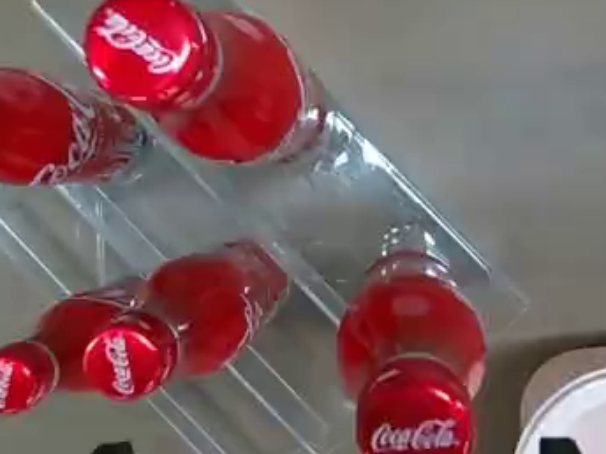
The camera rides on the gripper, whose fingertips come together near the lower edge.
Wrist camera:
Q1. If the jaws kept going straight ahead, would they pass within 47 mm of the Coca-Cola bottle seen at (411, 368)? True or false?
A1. True

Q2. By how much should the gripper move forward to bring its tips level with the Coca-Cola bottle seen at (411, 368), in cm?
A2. Something like 1 cm.

